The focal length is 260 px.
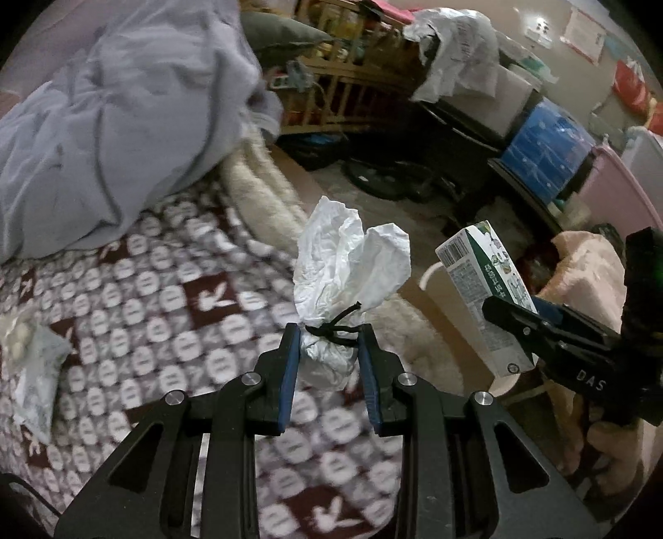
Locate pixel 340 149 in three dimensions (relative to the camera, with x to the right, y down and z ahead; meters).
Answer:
(0.059, -0.591, 1.145)

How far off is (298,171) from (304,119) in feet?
2.463

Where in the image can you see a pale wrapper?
(35, 382)

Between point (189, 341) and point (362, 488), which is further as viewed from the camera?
point (189, 341)

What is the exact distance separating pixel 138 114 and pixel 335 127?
1.042 m

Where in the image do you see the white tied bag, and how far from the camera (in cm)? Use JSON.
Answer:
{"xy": [346, 286], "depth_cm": 11.3}

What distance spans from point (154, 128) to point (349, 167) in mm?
1116

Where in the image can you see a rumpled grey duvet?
(104, 133)

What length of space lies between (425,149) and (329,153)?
58.5cm

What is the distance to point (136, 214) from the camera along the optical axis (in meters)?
0.224

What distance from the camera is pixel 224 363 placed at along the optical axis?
191mm

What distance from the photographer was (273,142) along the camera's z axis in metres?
0.373

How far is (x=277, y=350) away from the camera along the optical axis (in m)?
0.097

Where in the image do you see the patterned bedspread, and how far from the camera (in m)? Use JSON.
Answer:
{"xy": [166, 299], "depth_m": 0.216}

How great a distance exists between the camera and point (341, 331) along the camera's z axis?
115 millimetres

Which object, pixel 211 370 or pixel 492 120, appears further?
pixel 492 120

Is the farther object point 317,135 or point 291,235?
point 317,135

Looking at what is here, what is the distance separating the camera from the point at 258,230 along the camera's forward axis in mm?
249

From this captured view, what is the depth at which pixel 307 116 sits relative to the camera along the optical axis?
0.931 m

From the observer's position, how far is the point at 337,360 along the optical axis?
0.373ft

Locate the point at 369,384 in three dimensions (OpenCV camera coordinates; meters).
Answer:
(0.014, 0.040, 0.083)
